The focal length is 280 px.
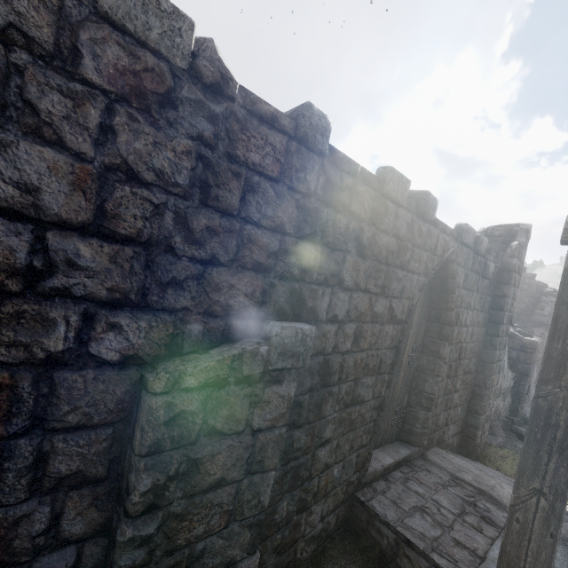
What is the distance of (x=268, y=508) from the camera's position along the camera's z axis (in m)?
3.10

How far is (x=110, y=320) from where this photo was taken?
187cm

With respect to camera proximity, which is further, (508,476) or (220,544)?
(508,476)

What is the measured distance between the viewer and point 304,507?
3.64 m

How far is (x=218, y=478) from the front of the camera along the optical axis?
2.33 meters

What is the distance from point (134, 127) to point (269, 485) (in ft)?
10.4

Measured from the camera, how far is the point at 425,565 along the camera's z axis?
12.5 feet

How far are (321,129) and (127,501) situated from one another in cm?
331

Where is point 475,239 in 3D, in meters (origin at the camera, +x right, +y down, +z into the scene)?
(4.13, -0.97, 6.13)

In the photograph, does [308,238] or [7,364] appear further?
[308,238]

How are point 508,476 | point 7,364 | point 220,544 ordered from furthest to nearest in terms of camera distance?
point 508,476, point 220,544, point 7,364

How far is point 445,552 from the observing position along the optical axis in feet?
12.8

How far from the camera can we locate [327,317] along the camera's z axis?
328 cm

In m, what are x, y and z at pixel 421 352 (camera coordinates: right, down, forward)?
(2.93, 1.47, 6.07)

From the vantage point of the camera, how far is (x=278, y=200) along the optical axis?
255 centimetres

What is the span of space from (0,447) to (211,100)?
256 cm

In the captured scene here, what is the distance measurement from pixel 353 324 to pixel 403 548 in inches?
131

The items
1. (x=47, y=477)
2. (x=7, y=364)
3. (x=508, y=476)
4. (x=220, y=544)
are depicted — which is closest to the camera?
(x=7, y=364)

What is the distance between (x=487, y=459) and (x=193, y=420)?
9.80 metres

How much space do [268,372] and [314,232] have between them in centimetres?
142

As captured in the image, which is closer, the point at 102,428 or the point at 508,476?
the point at 102,428

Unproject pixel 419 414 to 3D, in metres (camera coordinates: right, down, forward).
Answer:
(2.87, 2.78, 6.03)

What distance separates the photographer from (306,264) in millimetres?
2873
